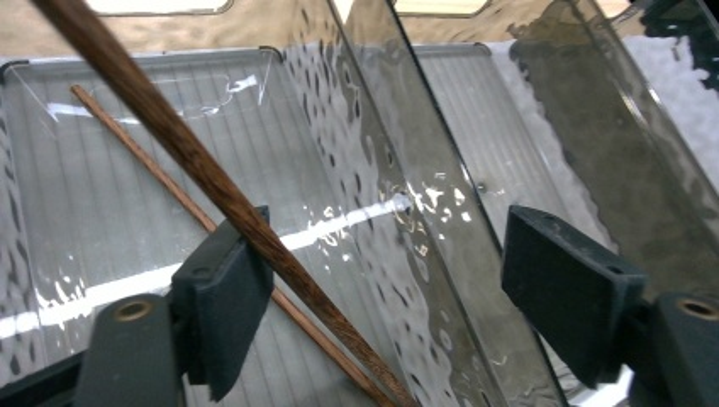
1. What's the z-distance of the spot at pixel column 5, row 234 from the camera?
About 149 millimeters
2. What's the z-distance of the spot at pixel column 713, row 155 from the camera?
About 340 millimeters
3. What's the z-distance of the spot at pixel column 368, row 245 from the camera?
About 198 millimeters
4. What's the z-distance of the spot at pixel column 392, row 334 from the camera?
About 198 millimeters
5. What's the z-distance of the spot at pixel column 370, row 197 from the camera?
About 186 millimeters
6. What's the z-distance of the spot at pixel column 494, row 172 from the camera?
About 276 millimeters
